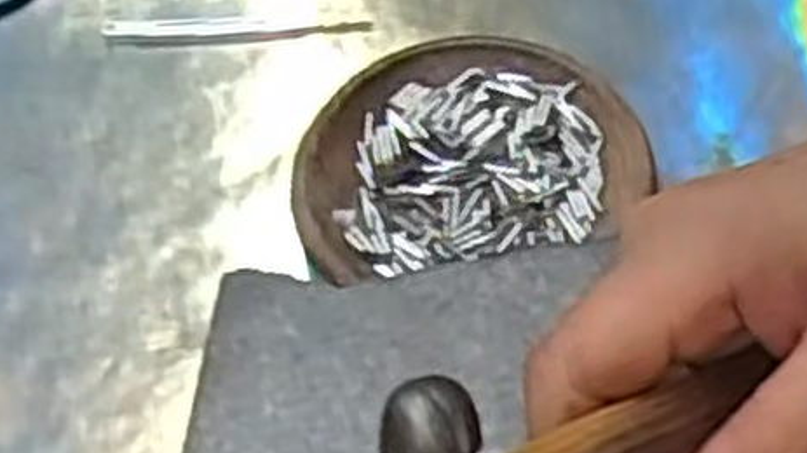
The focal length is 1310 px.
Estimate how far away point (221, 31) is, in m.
0.47
